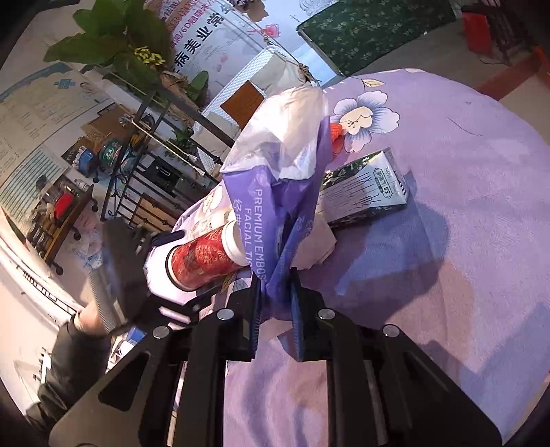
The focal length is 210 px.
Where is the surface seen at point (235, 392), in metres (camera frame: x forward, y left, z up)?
(0.177, 0.046, -0.188)

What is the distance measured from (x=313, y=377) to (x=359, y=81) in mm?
456

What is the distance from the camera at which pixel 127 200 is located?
1230 mm

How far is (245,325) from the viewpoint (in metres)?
0.07

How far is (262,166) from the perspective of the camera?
0.07 m

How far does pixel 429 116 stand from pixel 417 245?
0.17m

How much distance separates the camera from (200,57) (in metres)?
1.84

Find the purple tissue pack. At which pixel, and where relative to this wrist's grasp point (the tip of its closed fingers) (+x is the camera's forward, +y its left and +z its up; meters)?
[275, 213], offset (-0.049, 0.002, 0.040)

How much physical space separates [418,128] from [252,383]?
0.34 meters

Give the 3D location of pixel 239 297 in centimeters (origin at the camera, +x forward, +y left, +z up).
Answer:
(8.9, 1.7, -3.3)

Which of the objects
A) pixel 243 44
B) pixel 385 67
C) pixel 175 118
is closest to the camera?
pixel 385 67

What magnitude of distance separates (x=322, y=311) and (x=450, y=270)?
10.8 cm

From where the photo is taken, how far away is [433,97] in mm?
181

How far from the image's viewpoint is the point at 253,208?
0.08 meters

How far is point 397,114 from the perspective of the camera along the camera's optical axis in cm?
22.7

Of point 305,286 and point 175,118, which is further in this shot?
point 175,118

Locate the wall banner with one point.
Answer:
(206, 45)

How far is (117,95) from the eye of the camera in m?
1.81

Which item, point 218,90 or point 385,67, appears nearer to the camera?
point 385,67

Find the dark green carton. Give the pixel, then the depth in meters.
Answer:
(364, 196), 0.169 meters
